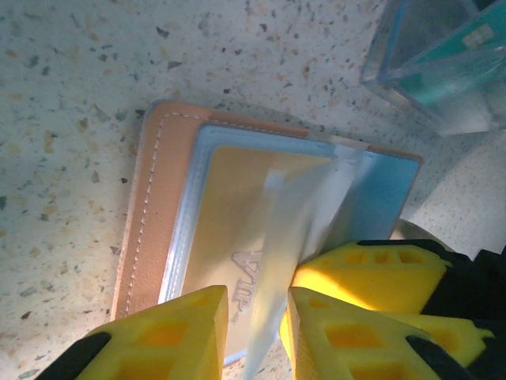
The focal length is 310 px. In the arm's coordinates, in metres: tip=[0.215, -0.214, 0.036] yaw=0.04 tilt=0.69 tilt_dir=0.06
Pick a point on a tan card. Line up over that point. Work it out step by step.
Tan card: pixel (229, 206)
Spot straight below the gripper: (223, 270)
Gap right in the picture: about 0.004 m
Gap up in the picture: about 0.025 m
Picture right, in the arm's axes = (cos(yaw), sin(yaw)) = (cos(0.04), sin(0.04)) = (0.999, 0.040)
Picture up, in the arm's axes = (-sin(yaw), cos(yaw)) = (-0.040, 0.999)
Move = gap right * picture right + gap up * picture up = 0.004 * (0.999, 0.040) + 0.025 * (-0.040, 0.999) = (0.003, 0.025) m
Target = tip + move = (0.215, -0.214) + (0.003, 0.025) = (0.218, -0.189) m
Length of the move = sqrt(0.003^2 + 0.025^2) = 0.025 m
Lined up before the move (within 0.02 m)? 0.025 >= 0.02, so no
